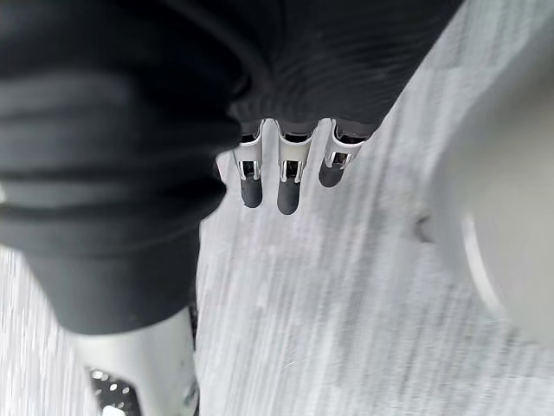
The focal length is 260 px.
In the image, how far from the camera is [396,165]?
52.3 centimetres

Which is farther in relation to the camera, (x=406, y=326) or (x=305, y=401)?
(x=305, y=401)

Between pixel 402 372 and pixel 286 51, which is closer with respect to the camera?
pixel 286 51

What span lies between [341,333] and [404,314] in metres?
0.143

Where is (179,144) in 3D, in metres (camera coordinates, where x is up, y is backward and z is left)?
(0.014, -0.048, 0.017)

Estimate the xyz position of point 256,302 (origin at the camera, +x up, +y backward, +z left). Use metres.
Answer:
(-0.227, -0.703, 0.036)

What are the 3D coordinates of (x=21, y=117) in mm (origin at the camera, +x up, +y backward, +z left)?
(15, -37, 37)

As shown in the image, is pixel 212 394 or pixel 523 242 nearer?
pixel 523 242

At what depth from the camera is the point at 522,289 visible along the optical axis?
0.501 ft

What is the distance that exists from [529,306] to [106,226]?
0.710 feet

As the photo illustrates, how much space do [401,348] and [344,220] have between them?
0.281m

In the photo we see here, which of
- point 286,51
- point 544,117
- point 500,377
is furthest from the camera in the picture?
point 500,377

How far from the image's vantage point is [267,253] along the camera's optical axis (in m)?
0.681

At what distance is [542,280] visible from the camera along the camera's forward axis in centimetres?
14.6

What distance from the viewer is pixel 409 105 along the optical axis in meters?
0.508

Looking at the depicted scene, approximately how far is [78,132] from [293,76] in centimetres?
5.2

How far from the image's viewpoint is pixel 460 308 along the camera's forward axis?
472 mm

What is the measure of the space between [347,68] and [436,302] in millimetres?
552

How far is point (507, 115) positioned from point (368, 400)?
1.990ft

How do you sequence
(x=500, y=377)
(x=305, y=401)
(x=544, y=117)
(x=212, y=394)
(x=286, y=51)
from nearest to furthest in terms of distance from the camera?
(x=286, y=51), (x=544, y=117), (x=500, y=377), (x=305, y=401), (x=212, y=394)

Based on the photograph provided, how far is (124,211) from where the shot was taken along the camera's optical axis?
0.045m

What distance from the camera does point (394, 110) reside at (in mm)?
522

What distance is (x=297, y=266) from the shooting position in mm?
638
